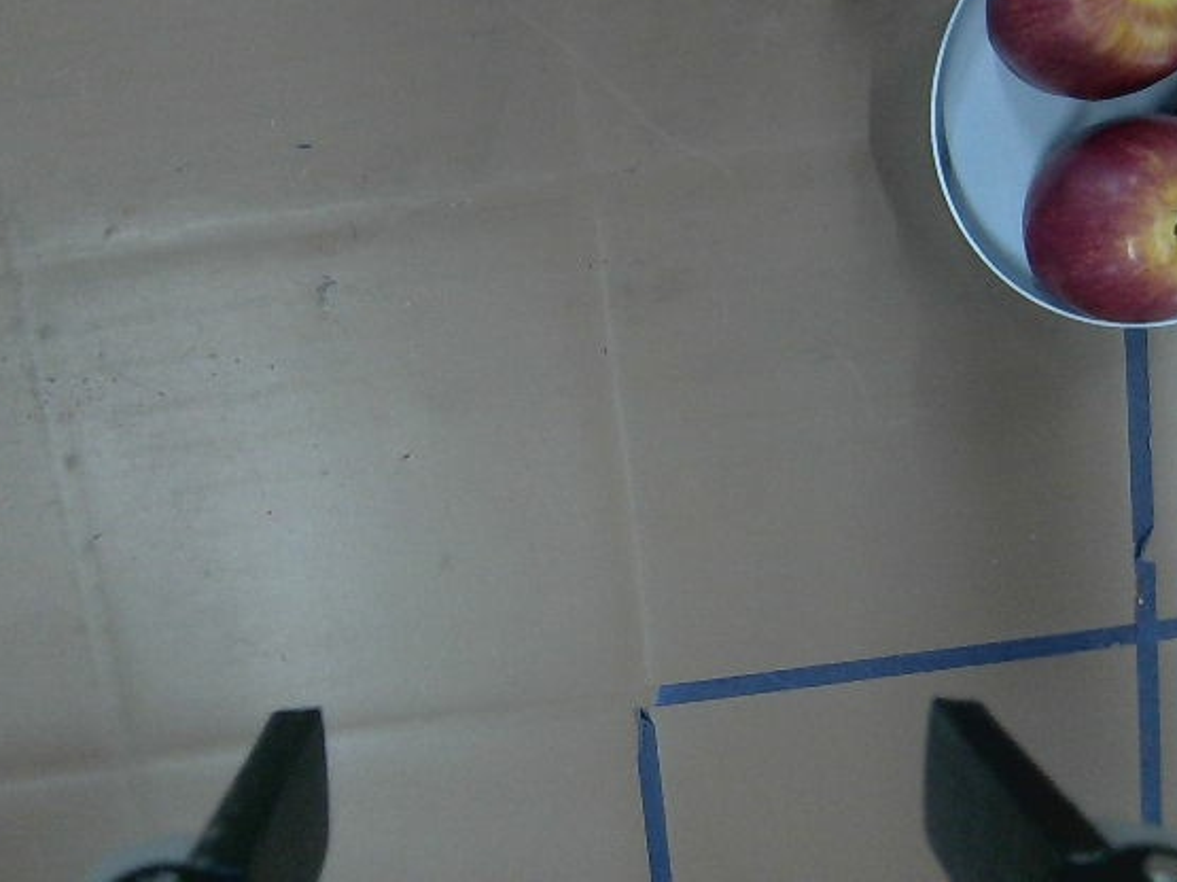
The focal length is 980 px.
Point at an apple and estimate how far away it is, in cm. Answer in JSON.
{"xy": [1125, 202], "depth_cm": 36.2}
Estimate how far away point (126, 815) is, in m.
0.463
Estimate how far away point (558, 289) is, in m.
0.430
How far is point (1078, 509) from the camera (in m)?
0.448
